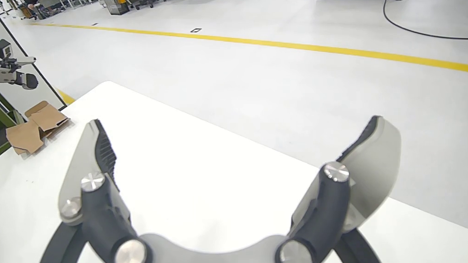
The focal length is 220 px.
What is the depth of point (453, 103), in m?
1.152
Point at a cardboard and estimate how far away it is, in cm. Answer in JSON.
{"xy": [45, 119], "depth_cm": 59.1}
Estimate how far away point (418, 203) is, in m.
0.812
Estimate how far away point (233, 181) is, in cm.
39.4
